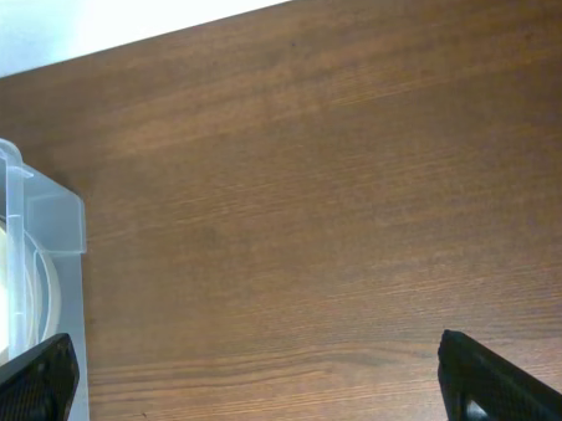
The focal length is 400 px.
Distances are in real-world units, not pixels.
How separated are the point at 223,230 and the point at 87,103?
23.9cm

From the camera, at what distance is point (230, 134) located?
1.507 feet

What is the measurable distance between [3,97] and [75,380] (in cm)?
54.4

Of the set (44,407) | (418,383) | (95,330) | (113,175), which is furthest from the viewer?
(113,175)

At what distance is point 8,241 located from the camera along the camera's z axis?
12.69 inches

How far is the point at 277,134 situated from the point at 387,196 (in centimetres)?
13.7

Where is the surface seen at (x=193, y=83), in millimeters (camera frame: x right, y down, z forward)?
(-106, -152, 475)

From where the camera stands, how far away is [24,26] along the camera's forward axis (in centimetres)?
43.1

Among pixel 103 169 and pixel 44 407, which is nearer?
pixel 44 407

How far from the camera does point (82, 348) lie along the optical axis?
422 mm

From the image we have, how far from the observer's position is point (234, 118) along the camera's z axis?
1.518 ft

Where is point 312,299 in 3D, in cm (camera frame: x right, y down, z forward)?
(3.2, 9.2, 41.9)

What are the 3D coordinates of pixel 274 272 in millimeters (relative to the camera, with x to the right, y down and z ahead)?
(-8, 65, 427)

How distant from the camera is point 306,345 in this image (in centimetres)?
41.1

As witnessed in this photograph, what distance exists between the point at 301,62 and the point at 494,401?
443 mm

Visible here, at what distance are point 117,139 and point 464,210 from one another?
394 mm

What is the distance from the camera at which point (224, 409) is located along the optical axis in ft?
1.33

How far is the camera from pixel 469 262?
415 mm

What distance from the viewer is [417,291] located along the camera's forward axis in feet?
1.36

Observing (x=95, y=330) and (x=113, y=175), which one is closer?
(x=95, y=330)

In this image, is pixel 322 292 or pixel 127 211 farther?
pixel 127 211

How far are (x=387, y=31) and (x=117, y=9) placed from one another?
0.31 meters

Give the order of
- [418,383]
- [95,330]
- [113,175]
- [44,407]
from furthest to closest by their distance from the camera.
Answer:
[113,175] → [95,330] → [418,383] → [44,407]
